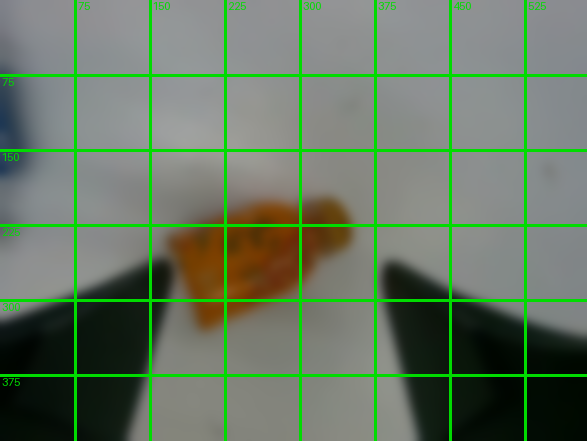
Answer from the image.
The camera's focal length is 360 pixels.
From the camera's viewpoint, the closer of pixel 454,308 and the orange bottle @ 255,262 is pixel 454,308.
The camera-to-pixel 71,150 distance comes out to 23.2 centimetres.
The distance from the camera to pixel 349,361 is 29.6 centimetres.
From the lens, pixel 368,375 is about 30.2 centimetres away.
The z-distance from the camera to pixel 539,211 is 31.6 centimetres.
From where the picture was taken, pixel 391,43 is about 26.8 centimetres away.
